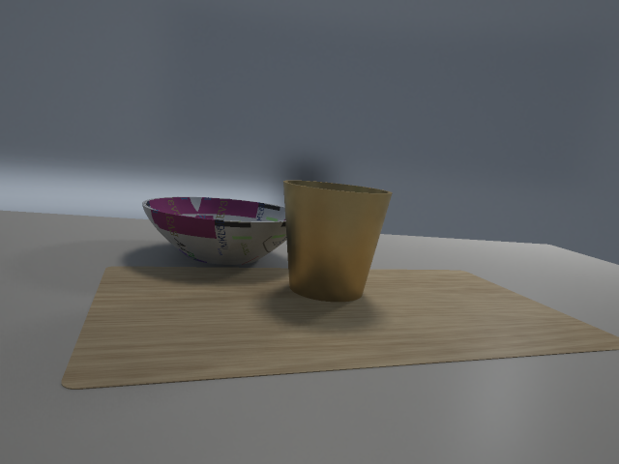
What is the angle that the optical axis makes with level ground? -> 10°
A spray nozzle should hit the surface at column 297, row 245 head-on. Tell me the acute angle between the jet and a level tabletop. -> 9°
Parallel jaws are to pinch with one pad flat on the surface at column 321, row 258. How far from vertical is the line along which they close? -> 81°
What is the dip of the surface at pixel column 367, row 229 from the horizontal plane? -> 81°
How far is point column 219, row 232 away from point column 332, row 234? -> 4 inches
